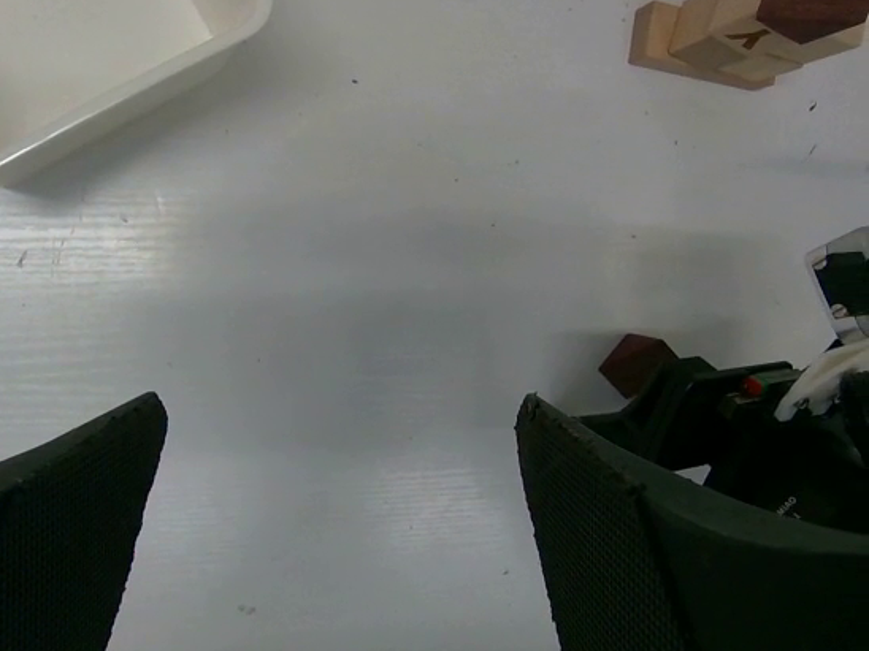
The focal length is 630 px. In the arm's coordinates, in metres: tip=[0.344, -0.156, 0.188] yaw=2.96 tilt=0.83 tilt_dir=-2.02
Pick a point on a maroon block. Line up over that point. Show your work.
Maroon block: at (635, 360)
Where the gripper would land: (257, 336)
Error right in the picture ≈ 0.216 m
Error up in the picture ≈ -0.016 m
Picture right, in the arm's axes = (cos(yaw), sin(yaw)) = (cos(2.96), sin(2.96)) = (-0.984, 0.181)
Picture up, in the arm's axes = (-sin(yaw), cos(yaw)) = (-0.181, -0.984)
Move = error right × picture right + error up × picture up = 0.216 × (-0.984, 0.181) + (-0.016) × (-0.181, -0.984) = (-0.210, 0.055) m
Target = tip + move = (0.344, -0.156) + (-0.210, 0.055) = (0.134, -0.101) m
Distance to move = √((-0.210)² + 0.055²) = 0.217 m
Lined up to begin with (within 0.02 m)? 0.217 ≥ 0.02, so no
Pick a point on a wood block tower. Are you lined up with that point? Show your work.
Wood block tower: at (782, 15)
Where the gripper would land: (257, 336)
Error right in the picture ≈ 0.224 m
Error up in the picture ≈ 0.149 m
Picture right, in the arm's axes = (cos(yaw), sin(yaw)) = (cos(2.96), sin(2.96)) = (-0.984, 0.181)
Picture up, in the arm's axes = (-sin(yaw), cos(yaw)) = (-0.181, -0.984)
Move = error right × picture right + error up × picture up = 0.224 × (-0.984, 0.181) + 0.149 × (-0.181, -0.984) = (-0.247, -0.106) m
Target = tip + move = (0.344, -0.156) + (-0.247, -0.106) = (0.097, -0.262) m
Distance to move = √((-0.247)² + (-0.106)²) = 0.269 m
Lined up (within 0.02 m)? 0.269 ≥ 0.02, so no
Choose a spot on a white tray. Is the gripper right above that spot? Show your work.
White tray: at (0, 59)
Where the gripper would land: (257, 336)
Error right in the picture ≈ -0.111 m
Error up in the picture ≈ 0.125 m
Picture right, in the arm's axes = (cos(yaw), sin(yaw)) = (cos(2.96), sin(2.96)) = (-0.984, 0.181)
Picture up, in the arm's axes = (-sin(yaw), cos(yaw)) = (-0.181, -0.984)
Move = error right × picture right + error up × picture up = -0.111 × (-0.984, 0.181) + 0.125 × (-0.181, -0.984) = (0.087, -0.143) m
Target = tip + move = (0.344, -0.156) + (0.087, -0.143) = (0.431, -0.299) m
Distance to move = √(0.087² + (-0.143)²) = 0.167 m
Lined up (within 0.02 m)? 0.167 ≥ 0.02, so no
